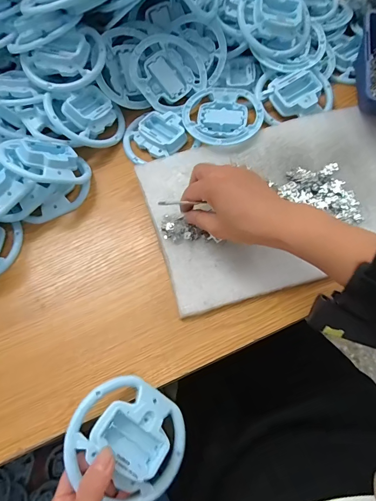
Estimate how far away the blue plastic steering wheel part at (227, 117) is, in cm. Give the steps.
Edge pixels: (181, 117), (264, 117)
Actual span ≈ 11.2 cm
Span in pixels = 264 - 181 = 83 px
Focal length ≈ 330 px
Depth = focal length · actual span / span in pixels = 330 · 11.2 / 83 = 44.5 cm
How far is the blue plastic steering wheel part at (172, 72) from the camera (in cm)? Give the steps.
Edge pixels: (142, 40), (188, 97)
Actual span ≈ 10.2 cm
Span in pixels = √((188 - 142)² + (97 - 40)²) = 73 px
Depth = focal length · actual span / span in pixels = 330 · 10.2 / 73 = 46.1 cm
